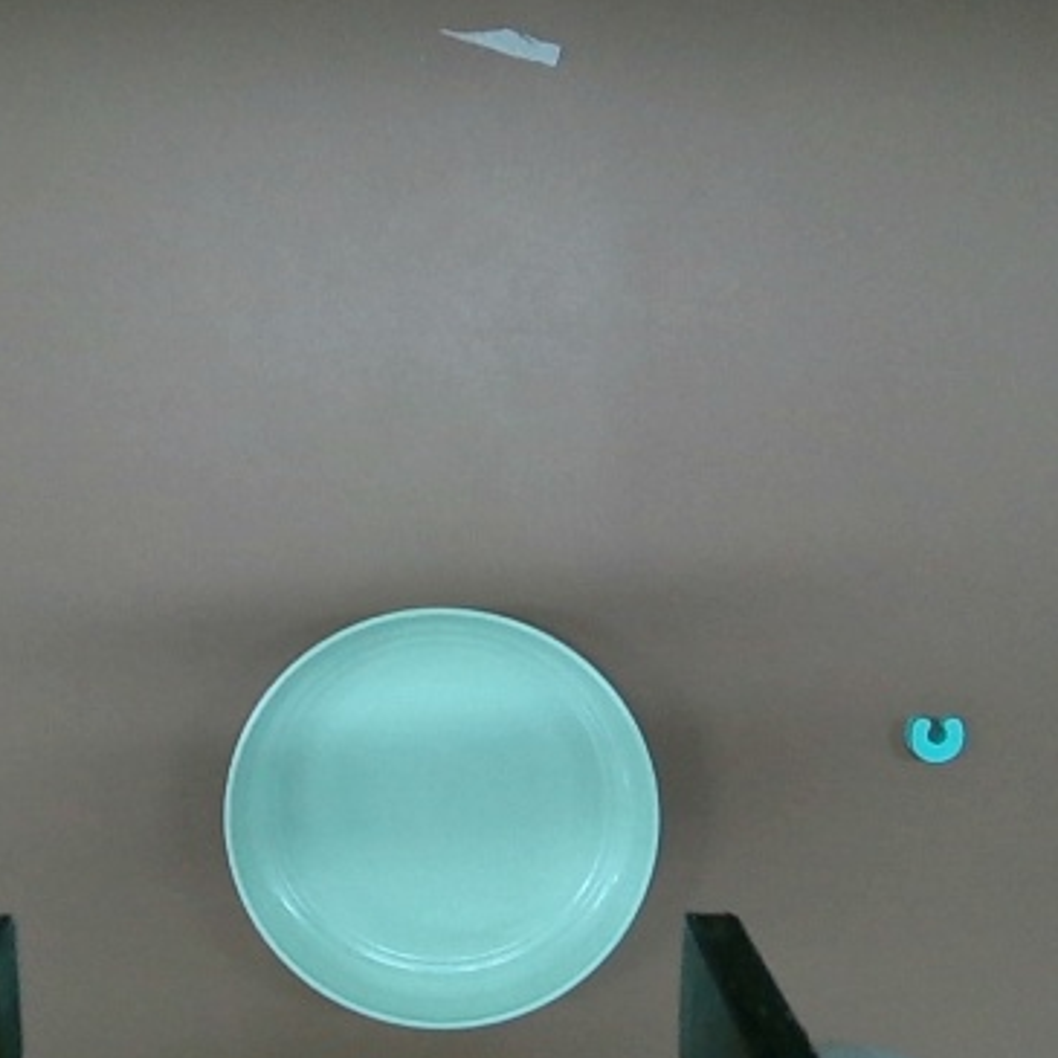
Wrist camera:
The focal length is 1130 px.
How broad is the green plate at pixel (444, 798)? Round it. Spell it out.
Eight inches
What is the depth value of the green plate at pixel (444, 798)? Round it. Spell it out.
Twenty-one inches
